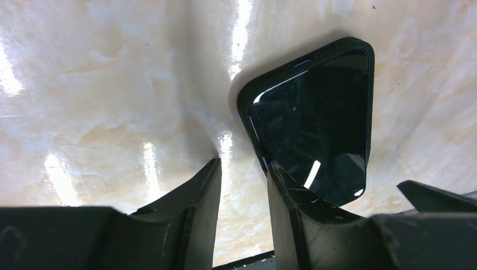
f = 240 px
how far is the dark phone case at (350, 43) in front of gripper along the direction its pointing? 2.9 centimeters
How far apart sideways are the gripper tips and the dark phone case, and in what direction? 5.3 centimeters right
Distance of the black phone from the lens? 13.0 centimeters
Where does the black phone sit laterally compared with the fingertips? 3.4 centimeters right
